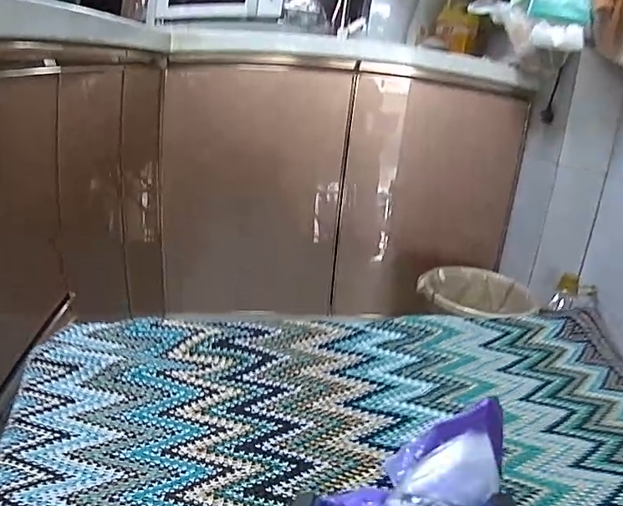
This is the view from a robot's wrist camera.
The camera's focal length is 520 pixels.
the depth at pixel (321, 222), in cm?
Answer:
Around 131 cm
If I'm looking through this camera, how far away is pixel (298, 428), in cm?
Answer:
Around 36 cm
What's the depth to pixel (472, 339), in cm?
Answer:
Around 50 cm
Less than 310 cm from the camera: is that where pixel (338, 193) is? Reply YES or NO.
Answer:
YES
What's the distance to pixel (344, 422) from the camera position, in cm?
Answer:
Around 37 cm
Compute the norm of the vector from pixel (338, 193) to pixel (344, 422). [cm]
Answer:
Around 96 cm
